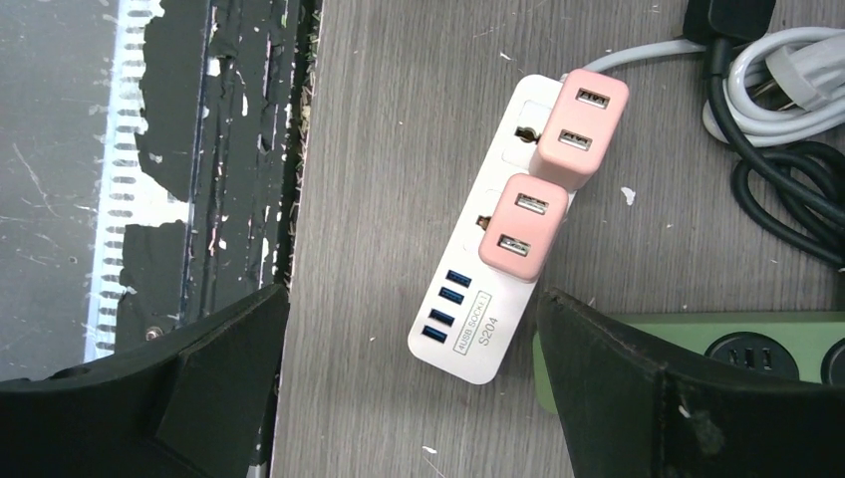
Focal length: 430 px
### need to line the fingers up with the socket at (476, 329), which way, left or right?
right

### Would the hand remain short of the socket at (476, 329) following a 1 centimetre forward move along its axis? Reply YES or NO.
YES

